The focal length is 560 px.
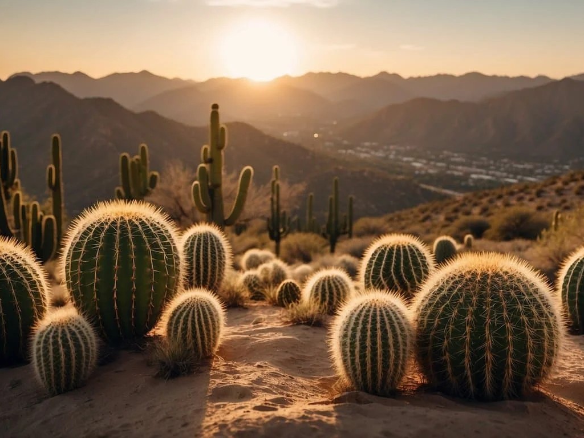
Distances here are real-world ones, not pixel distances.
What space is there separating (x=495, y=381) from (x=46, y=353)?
4.17 metres

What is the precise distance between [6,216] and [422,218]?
73.7ft

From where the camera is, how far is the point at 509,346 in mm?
4849

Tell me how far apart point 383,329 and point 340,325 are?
0.45 metres

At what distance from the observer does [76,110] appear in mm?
61776

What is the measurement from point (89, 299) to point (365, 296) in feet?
10.1

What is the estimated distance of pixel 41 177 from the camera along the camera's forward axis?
50.1 meters

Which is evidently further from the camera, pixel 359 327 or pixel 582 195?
pixel 582 195

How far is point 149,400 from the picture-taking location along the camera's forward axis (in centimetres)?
510

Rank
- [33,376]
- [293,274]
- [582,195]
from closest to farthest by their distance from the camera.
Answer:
[33,376], [293,274], [582,195]

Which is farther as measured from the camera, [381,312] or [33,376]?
[33,376]

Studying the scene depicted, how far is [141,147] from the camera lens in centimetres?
2067

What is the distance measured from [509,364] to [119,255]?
4134 mm

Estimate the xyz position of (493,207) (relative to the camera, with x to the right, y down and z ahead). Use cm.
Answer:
(1057, -58, 2897)

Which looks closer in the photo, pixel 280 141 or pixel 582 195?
pixel 582 195

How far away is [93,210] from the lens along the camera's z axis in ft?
22.3

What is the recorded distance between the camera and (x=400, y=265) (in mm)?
7796

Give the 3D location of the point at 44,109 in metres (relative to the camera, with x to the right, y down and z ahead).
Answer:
(-26.87, -11.96, 63.07)

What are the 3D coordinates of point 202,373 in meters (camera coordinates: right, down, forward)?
(-0.88, 1.53, 5.66)

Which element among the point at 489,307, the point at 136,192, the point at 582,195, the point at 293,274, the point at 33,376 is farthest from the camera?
the point at 582,195

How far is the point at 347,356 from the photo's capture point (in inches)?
200

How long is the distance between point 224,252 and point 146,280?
2.77 meters

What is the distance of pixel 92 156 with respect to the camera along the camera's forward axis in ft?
175
